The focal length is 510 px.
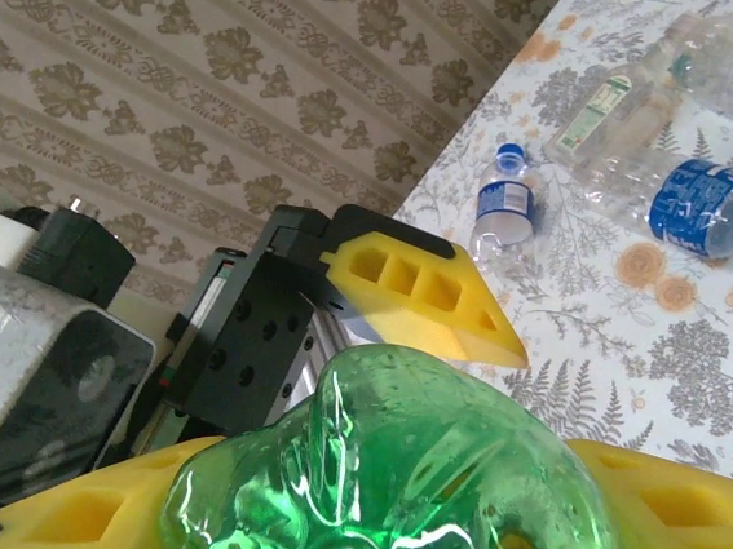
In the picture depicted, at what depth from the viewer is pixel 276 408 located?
0.577ft

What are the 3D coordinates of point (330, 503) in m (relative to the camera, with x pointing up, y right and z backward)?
(-0.028, -0.004, -0.062)

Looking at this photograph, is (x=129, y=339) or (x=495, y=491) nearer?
(x=495, y=491)

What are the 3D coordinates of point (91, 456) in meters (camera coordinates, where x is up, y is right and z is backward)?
(-0.044, -0.066, -0.123)

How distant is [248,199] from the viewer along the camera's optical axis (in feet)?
2.40

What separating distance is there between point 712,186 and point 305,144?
51.4cm

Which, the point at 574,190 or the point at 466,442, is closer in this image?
the point at 466,442

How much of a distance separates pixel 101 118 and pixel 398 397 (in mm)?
672

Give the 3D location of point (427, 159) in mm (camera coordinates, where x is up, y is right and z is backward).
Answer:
(179, 95, -783)

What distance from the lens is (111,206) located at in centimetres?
68.0

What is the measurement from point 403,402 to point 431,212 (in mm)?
622

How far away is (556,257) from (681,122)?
162 mm

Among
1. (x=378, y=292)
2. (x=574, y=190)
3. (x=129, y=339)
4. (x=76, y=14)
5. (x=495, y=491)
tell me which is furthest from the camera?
(x=76, y=14)

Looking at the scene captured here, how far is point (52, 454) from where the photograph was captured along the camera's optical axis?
0.11m

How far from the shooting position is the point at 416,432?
0.07 meters

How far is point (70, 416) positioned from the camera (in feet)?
0.35

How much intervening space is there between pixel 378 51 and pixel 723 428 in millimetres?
576

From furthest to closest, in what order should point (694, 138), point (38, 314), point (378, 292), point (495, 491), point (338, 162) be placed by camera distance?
point (338, 162) → point (694, 138) → point (378, 292) → point (38, 314) → point (495, 491)

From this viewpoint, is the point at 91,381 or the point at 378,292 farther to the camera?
the point at 378,292

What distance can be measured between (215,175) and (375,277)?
1.951 feet

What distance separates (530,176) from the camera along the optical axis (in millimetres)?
556

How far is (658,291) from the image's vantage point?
39.7 cm

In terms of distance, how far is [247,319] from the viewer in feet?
0.52
